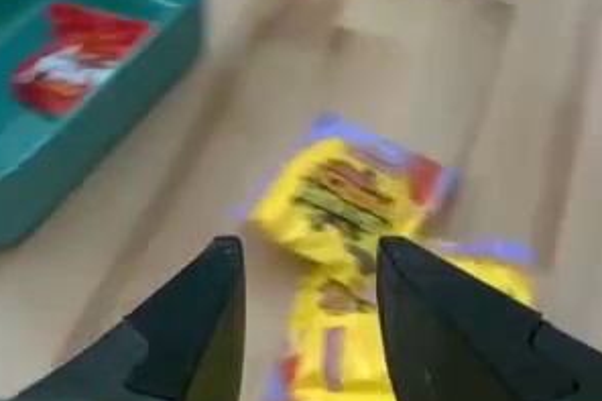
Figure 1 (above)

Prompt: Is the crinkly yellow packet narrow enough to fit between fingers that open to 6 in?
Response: yes

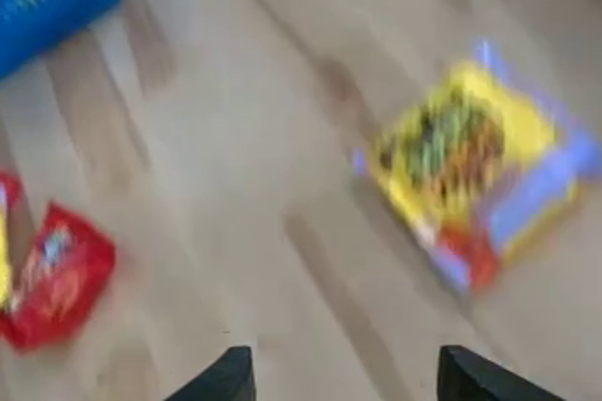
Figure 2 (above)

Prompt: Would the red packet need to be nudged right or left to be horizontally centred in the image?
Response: right

